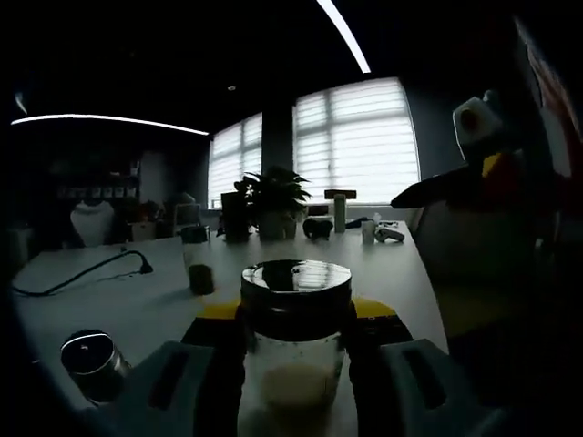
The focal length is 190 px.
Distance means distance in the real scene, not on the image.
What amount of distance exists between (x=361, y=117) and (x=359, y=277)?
243.6cm

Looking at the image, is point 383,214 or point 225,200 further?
point 383,214

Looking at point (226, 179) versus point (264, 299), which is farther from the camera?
point (226, 179)

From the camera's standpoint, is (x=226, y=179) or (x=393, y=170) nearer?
(x=393, y=170)

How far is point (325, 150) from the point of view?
2532 mm

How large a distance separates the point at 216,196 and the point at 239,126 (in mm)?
1570

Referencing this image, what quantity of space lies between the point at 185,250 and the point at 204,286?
0.073m

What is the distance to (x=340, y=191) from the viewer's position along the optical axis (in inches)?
71.46

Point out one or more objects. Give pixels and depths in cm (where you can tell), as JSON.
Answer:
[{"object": "small metal tin", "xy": [92, 360]}, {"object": "white table", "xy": [401, 274], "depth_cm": 37.4}, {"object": "potted plant", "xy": [273, 205], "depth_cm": 92.9}, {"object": "seasoning bottle", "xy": [295, 364], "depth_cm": 7.8}, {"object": "dark little jar", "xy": [200, 277], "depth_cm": 30.0}, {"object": "black cable", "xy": [91, 269]}]

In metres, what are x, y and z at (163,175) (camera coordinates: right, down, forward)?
(-3.494, -1.072, 4.026)

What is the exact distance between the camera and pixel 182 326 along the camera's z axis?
0.633ft

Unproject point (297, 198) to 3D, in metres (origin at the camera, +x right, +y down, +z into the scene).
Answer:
(-0.001, -0.092, 0.961)

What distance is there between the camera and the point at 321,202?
261.6 cm

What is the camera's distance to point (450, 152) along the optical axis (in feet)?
5.091

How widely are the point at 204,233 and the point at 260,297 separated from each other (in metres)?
0.273

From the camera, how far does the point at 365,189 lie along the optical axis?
89.76 inches

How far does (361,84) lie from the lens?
7.039 feet

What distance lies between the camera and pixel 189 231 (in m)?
0.291
